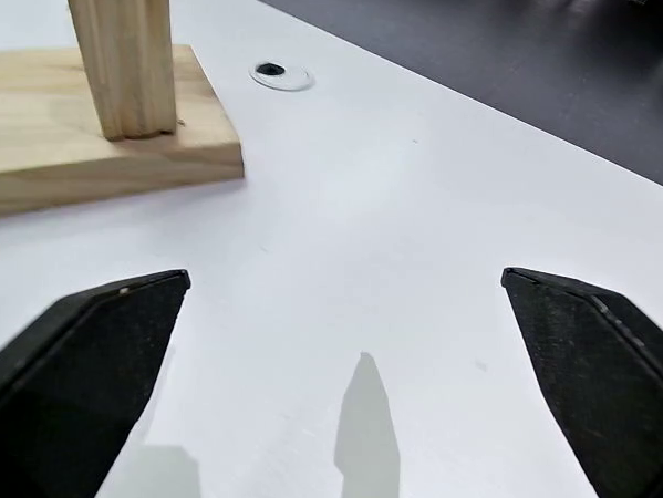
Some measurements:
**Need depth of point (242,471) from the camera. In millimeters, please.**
approx. 121 millimeters

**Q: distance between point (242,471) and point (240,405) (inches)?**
approx. 0.9 inches

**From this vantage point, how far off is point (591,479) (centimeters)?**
approx. 6.2 centimeters

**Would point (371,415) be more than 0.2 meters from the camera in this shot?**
no

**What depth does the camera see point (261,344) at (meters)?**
approx. 0.154 meters

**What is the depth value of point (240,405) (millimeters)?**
approx. 136 millimeters

